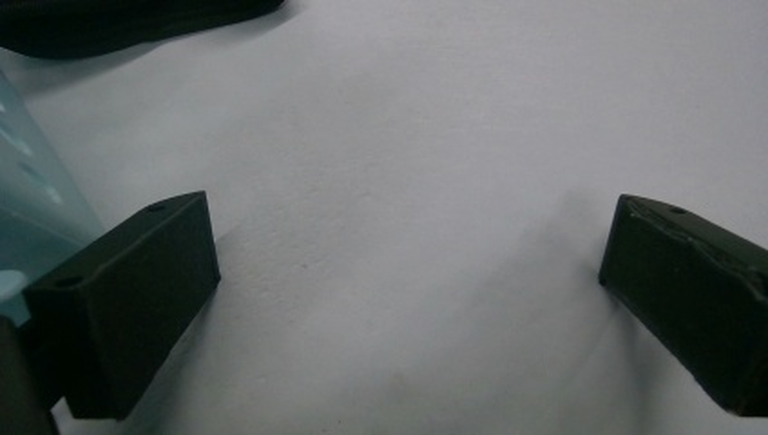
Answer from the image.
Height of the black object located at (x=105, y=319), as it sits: 4 cm
